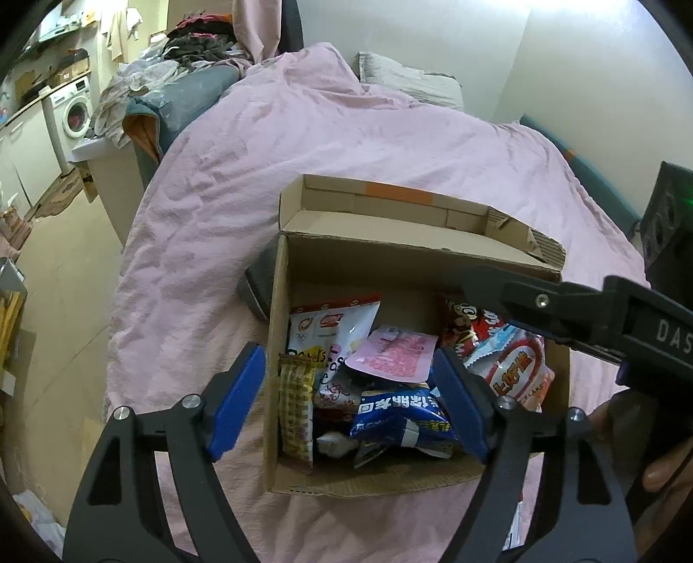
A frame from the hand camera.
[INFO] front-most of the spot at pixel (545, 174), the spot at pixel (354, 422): spot at pixel (354, 422)
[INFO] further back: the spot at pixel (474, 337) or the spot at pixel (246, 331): spot at pixel (246, 331)
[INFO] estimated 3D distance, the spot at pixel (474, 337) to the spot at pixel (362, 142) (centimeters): 57.3
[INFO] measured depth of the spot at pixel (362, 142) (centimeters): 62.0
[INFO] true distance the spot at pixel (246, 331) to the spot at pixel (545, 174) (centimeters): 105.3
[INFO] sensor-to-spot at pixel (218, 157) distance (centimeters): 34.5
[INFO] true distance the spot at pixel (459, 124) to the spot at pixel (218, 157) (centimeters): 84.0
